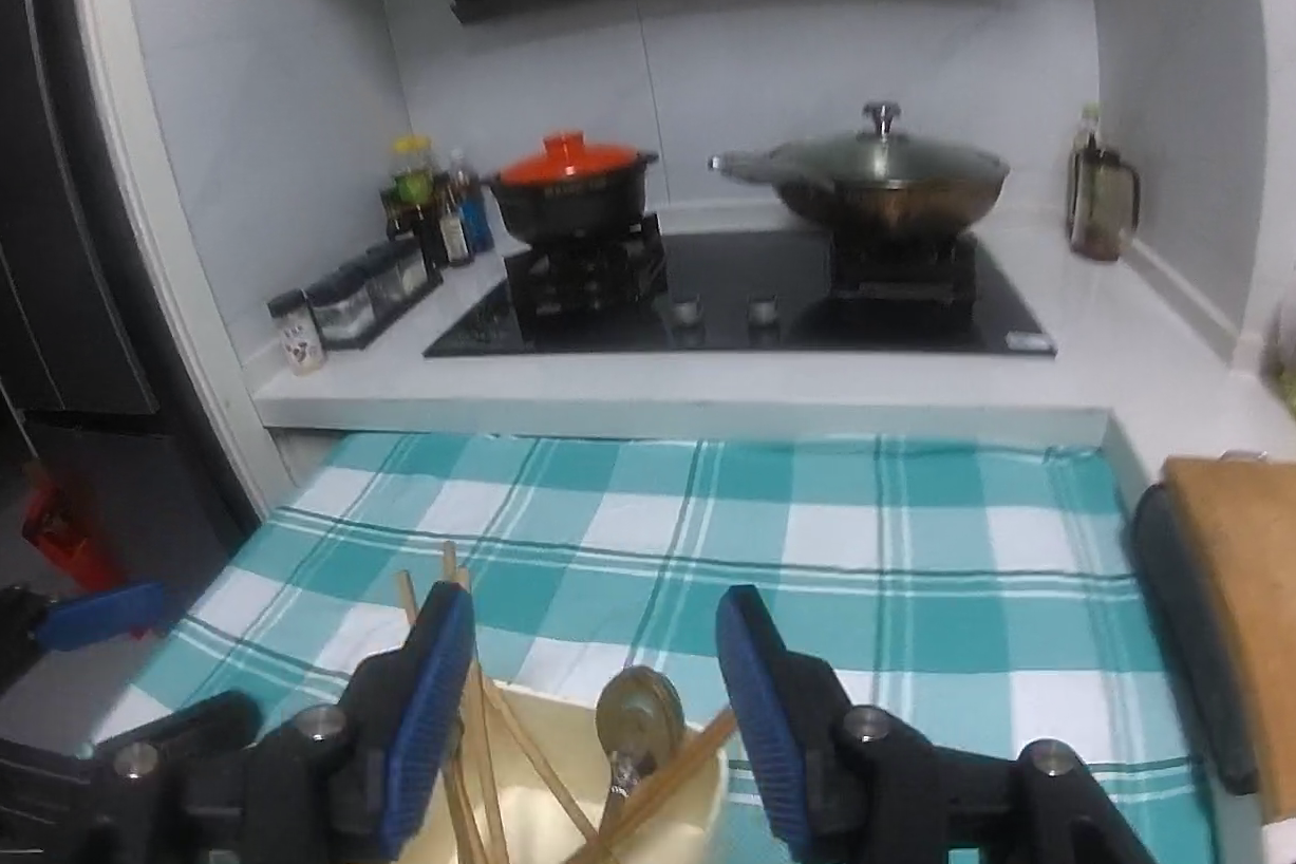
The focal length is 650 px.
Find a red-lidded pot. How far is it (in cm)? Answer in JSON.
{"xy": [576, 188], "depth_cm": 78.3}
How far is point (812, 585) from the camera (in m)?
0.461
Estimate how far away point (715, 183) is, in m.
1.052
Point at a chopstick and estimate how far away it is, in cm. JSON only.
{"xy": [657, 788], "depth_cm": 25.0}
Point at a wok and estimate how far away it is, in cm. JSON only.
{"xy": [880, 183], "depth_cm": 60.2}
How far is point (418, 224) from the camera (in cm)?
107.4
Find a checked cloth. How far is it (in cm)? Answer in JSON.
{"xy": [962, 583], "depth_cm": 42.4}
